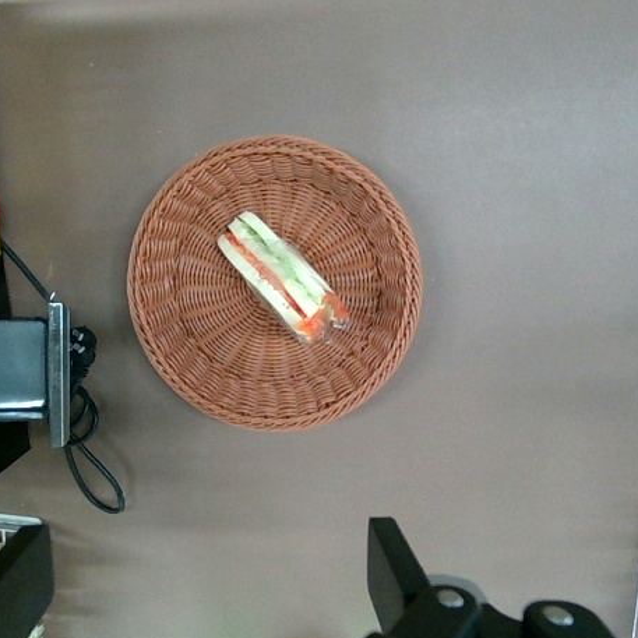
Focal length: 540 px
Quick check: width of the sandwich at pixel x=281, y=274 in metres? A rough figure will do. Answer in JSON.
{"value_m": 0.05}
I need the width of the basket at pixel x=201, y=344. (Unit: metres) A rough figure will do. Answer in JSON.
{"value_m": 0.29}
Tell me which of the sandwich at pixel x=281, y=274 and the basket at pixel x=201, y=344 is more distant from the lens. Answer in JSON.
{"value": "basket"}
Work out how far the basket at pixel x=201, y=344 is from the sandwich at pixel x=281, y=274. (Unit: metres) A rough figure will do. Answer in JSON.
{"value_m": 0.15}
